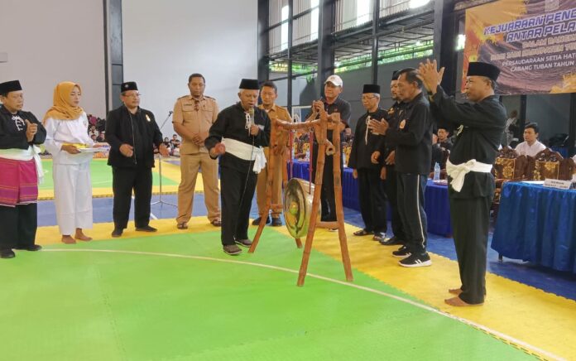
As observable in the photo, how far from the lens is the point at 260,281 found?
3.35m

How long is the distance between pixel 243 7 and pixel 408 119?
14.9m

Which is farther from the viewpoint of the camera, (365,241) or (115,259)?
(365,241)

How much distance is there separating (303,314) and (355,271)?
100cm

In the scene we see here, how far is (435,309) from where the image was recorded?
9.44 ft

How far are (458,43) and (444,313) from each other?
720cm

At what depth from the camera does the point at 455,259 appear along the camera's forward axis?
163 inches

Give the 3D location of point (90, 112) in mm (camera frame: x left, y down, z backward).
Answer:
(7129, -2466, -15891)

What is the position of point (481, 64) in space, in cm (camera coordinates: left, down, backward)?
(-124, -75, -283)

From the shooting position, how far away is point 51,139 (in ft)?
14.0

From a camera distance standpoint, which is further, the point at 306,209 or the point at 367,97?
the point at 367,97

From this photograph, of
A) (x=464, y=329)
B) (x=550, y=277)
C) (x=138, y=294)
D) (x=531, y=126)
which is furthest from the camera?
(x=531, y=126)

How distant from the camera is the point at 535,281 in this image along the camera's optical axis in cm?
359

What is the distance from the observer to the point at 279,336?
2.46 meters

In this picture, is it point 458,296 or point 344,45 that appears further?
point 344,45

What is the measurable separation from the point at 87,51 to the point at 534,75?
1441cm

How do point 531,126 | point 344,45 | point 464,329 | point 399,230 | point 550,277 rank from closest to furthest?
point 464,329 → point 550,277 → point 399,230 → point 531,126 → point 344,45

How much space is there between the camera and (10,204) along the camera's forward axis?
12.7ft

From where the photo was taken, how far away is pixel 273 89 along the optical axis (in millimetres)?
5059

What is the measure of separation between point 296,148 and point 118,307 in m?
7.18

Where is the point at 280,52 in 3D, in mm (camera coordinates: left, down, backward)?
(258, -4682, -16109)

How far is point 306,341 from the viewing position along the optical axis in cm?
240

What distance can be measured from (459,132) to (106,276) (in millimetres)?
2828
